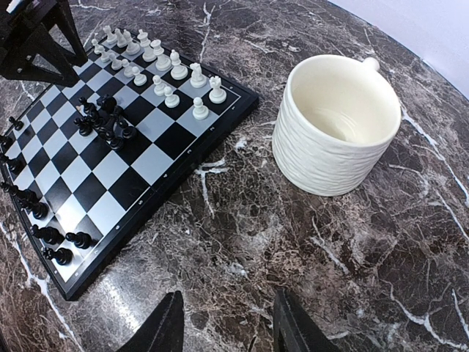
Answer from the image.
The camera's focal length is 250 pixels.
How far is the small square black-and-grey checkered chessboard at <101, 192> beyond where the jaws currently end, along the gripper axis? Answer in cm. Looking down the gripper's axis, the fingertips are behind the small square black-and-grey checkered chessboard at <101, 192> by 13.2cm.
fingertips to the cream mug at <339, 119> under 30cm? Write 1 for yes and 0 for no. 1
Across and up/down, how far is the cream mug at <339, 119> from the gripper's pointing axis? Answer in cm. Aligning the claw with the cream mug at <339, 119> in the gripper's frame takes 10.6cm to the right and 4.2cm up.
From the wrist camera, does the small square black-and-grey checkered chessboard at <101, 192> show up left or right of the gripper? Measured against the claw, the small square black-and-grey checkered chessboard at <101, 192> lies left.
